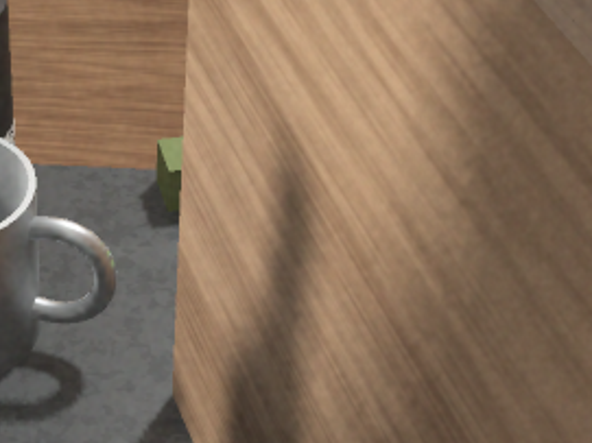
How much distance separates the camera from point (212, 173)?
(A) 22.3 inches (B) 13.8 inches
A
What's the depth of point (579, 160) in this frame?
(A) 6.4 inches (B) 12.7 inches
B
Given 17 inches, is point (239, 276) nearer the camera than that?
(A) No (B) Yes
A
